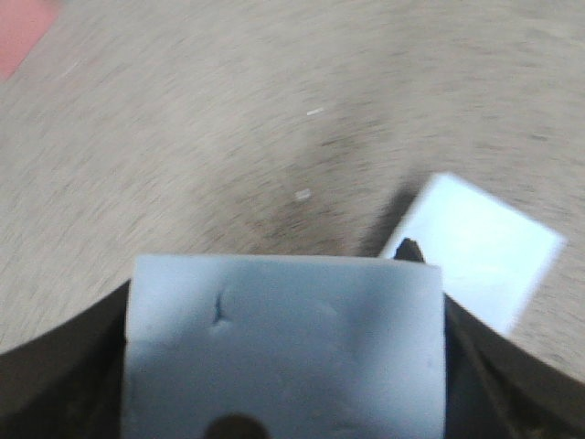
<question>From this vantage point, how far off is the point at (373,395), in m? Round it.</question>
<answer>About 0.08 m.</answer>
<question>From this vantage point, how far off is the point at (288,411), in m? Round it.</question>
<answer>About 0.08 m.</answer>
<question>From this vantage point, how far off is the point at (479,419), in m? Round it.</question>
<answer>About 0.08 m.</answer>
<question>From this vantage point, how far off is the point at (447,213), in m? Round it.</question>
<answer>About 0.19 m.</answer>
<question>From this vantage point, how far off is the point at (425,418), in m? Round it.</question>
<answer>About 0.08 m.</answer>
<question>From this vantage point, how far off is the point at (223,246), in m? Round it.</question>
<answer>About 0.27 m.</answer>
